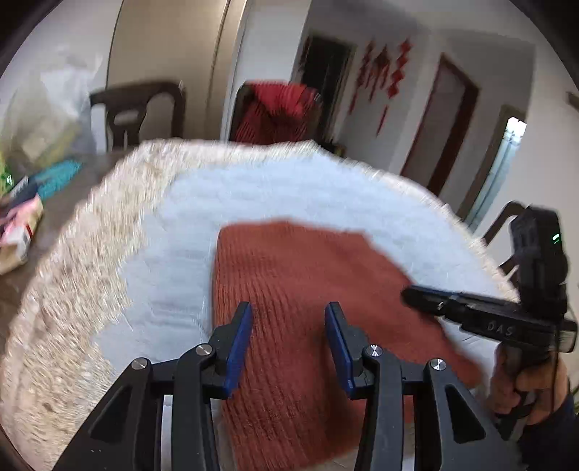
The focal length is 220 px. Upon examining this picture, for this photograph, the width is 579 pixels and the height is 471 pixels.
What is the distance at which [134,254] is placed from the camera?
18.0 centimetres

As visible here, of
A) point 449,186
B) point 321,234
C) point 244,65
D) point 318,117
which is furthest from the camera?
point 449,186

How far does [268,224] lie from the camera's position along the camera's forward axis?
214 mm

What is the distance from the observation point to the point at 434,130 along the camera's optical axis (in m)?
2.094

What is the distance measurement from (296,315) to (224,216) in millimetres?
164

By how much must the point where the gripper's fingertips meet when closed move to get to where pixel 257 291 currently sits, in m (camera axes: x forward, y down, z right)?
(0.013, -0.007, -0.018)

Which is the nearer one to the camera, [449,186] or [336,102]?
[449,186]

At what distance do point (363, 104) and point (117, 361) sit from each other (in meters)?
3.336

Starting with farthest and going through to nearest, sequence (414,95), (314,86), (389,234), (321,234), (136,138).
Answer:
(314,86) → (414,95) → (136,138) → (389,234) → (321,234)

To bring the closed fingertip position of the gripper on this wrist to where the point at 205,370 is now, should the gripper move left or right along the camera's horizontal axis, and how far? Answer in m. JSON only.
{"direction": "left", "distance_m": 0.029}

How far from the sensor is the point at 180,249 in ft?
0.654

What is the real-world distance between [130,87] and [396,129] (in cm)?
240.6

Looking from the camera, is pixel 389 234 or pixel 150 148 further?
pixel 150 148

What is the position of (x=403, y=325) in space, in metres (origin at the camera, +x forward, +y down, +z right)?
(0.142, 0.056, 0.087)

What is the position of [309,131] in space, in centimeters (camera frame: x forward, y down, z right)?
(90.8, -53.3, 10.7)

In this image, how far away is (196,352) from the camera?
0.074m

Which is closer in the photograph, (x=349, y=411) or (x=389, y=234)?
(x=349, y=411)

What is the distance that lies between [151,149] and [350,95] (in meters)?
3.344

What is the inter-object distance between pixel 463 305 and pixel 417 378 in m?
0.095

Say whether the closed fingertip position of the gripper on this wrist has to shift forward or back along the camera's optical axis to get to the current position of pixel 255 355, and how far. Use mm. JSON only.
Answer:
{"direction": "back", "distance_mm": 21}

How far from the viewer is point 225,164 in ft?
1.208

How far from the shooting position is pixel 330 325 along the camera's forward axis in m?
0.103

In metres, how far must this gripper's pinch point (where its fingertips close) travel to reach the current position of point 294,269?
0.043

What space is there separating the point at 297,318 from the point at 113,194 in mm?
313

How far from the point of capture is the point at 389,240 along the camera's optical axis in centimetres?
29.4

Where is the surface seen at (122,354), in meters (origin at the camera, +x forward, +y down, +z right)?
(0.111, 0.074, -0.114)

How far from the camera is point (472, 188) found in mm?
2010
